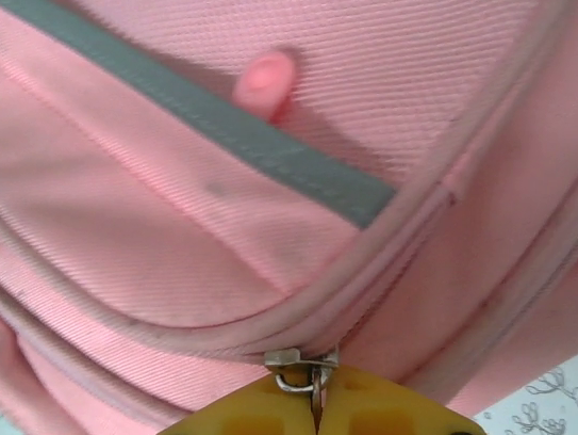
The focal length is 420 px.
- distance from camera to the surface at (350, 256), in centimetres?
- 7.8 cm.
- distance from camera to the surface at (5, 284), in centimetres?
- 11.9 cm.
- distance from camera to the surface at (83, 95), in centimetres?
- 12.5 cm.
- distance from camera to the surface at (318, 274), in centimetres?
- 8.1 cm.
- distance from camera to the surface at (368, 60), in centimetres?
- 9.0 cm.
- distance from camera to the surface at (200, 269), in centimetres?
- 9.3 cm.
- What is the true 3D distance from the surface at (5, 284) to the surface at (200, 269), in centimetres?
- 6.5 cm.
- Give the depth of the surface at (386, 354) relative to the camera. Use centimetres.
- 9.1 cm.
